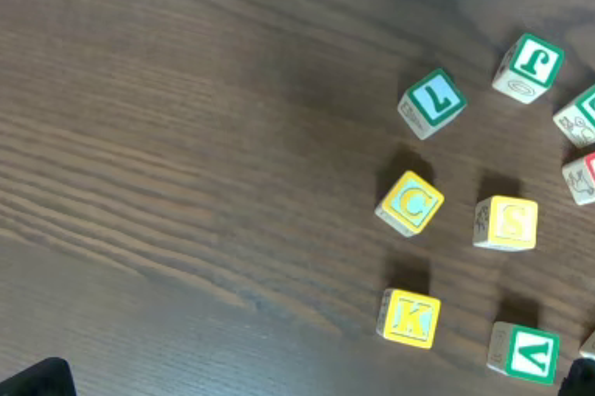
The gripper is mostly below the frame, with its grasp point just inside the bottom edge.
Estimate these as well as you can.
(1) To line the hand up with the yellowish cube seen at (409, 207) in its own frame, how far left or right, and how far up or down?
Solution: Right 5.9 centimeters / down 6.4 centimeters.
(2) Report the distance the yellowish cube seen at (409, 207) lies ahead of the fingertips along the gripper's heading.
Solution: About 21.2 centimeters.
